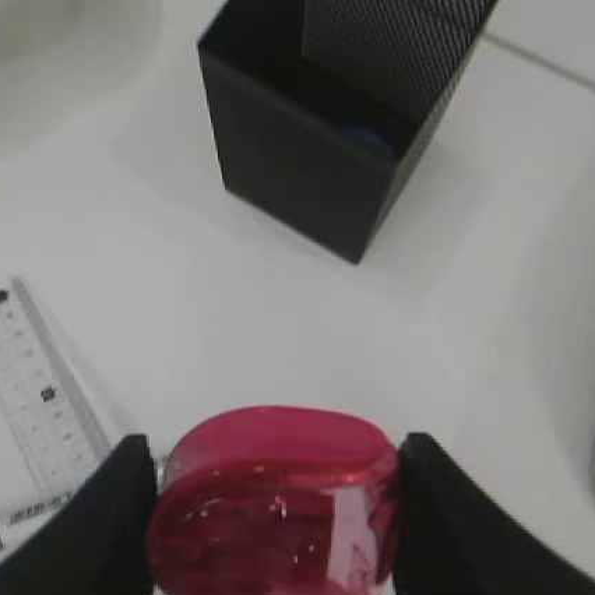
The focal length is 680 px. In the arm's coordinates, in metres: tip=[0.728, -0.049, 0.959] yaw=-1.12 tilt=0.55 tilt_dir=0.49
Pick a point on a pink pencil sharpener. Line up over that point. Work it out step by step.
Pink pencil sharpener: at (277, 520)
Spot straight below the gripper: (271, 452)
Error right in the image ≈ 0.001 m
Error up in the image ≈ -0.008 m
Image right, in the arm's axes = (cos(yaw), sin(yaw)) = (cos(-1.12), sin(-1.12)) = (0.436, -0.900)
Image up, in the arm's axes = (-sin(yaw), cos(yaw)) = (0.900, 0.436)
Move = error right × image right + error up × image up = 0.001 × (0.436, -0.900) + (-0.008) × (0.900, 0.436) = (-0.007, -0.004) m
New position = tip + move = (0.728, -0.049) + (-0.007, -0.004) = (0.721, -0.053) m
Length of the move = √((-0.007)² + (-0.004)²) = 0.008 m
Lined up already (within 0.02 m)? 0.008 < 0.02, so yes
